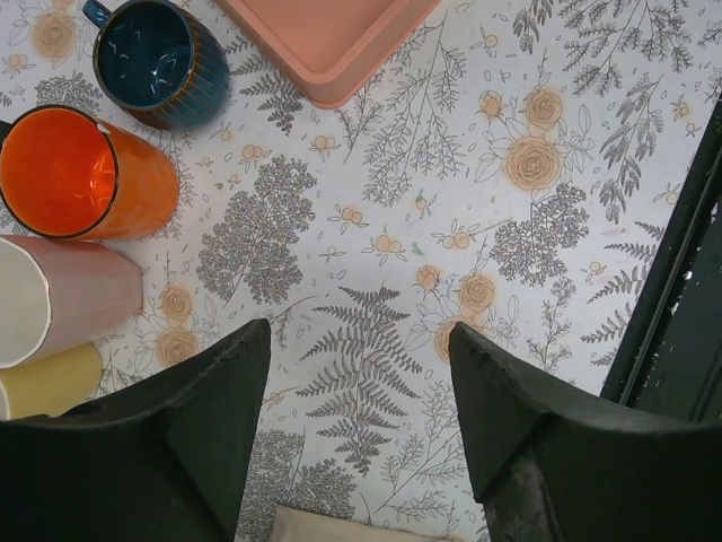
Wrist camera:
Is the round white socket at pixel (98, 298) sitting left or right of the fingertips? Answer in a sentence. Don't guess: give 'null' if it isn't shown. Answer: null
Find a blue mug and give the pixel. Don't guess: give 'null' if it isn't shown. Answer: (159, 55)
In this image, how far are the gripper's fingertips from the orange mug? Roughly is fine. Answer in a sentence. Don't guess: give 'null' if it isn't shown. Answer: The gap from the gripper tips to the orange mug is around 0.32 m.
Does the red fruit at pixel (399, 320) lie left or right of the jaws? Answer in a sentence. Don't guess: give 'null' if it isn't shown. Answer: null
